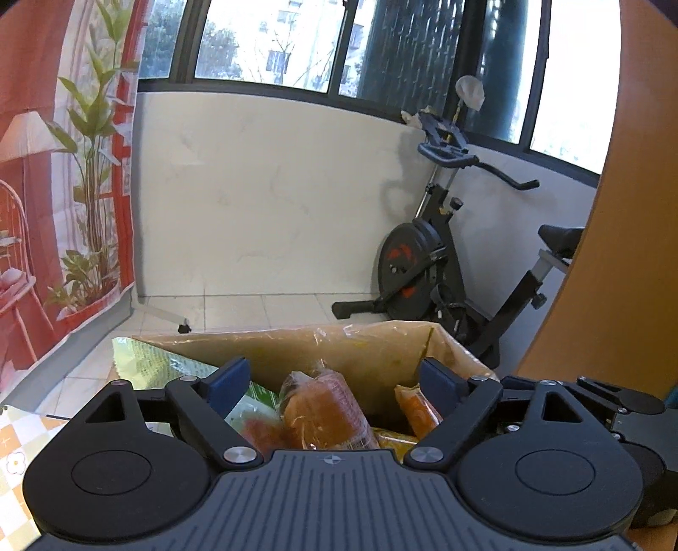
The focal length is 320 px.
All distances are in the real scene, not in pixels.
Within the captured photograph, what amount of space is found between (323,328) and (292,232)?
50.28 inches

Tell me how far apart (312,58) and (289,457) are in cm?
162.6

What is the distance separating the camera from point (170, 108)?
3.341 feet

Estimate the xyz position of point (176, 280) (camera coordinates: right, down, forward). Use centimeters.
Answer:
(-77.0, -3.8, 138.8)

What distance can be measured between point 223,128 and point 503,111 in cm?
135.9

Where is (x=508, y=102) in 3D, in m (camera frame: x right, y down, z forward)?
(0.883, -0.951, 1.227)

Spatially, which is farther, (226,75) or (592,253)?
(226,75)

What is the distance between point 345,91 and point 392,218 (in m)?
0.71

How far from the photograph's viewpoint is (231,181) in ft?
4.18

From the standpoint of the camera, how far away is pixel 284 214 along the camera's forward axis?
143.6cm

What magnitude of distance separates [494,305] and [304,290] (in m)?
0.95

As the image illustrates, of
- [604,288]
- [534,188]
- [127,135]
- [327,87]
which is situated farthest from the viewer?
[327,87]

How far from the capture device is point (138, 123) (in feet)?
3.25

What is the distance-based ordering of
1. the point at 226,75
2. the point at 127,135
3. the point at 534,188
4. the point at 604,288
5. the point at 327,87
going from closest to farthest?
1. the point at 604,288
2. the point at 127,135
3. the point at 534,188
4. the point at 226,75
5. the point at 327,87

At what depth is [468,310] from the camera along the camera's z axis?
42.79 inches

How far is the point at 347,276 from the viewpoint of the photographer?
1713mm

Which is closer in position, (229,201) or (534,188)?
(534,188)

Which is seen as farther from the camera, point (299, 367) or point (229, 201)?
point (229, 201)

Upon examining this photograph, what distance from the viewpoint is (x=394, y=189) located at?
153.8 cm

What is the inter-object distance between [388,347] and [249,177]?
1226 mm

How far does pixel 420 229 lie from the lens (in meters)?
1.30

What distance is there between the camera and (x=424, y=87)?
4.779ft

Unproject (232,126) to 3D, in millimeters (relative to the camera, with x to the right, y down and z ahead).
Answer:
(-435, -686, 1156)
